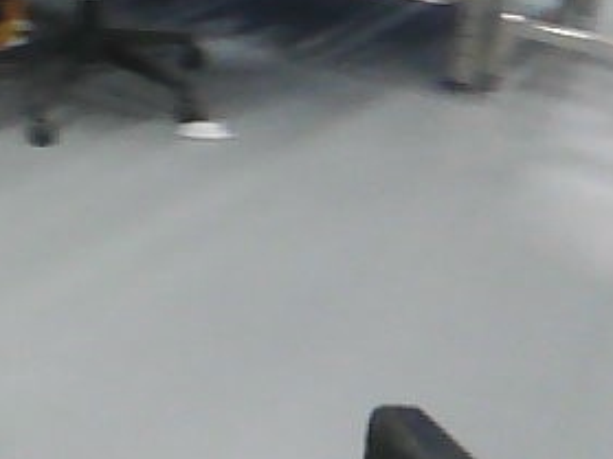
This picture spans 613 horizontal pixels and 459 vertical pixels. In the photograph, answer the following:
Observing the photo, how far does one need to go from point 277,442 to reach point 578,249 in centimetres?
82.1

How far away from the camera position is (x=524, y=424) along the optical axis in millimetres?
1645

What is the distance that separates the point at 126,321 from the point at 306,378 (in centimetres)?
42.9

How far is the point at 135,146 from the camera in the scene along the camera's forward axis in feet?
8.00

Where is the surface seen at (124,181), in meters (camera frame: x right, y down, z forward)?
(-0.385, -0.102, 2.269)

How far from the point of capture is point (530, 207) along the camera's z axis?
2.27m

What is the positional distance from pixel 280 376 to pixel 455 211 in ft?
2.22

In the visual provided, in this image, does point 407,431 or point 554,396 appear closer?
point 407,431

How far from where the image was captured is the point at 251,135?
98.34 inches

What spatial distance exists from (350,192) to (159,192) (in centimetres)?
39.6

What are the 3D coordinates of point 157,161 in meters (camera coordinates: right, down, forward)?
(-0.327, -0.150, 2.360)

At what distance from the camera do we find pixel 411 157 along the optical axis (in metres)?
2.46

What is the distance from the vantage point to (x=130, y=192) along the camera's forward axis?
2.23 m

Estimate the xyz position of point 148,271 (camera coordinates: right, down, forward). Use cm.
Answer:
(-28.9, 7.7, 196.6)

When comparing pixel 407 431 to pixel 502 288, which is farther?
pixel 502 288

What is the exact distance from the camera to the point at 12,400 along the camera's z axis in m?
1.60

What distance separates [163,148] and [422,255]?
687 mm

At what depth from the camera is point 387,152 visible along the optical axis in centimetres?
247.8

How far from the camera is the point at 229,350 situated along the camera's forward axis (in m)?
1.76

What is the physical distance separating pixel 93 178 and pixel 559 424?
109.1 cm
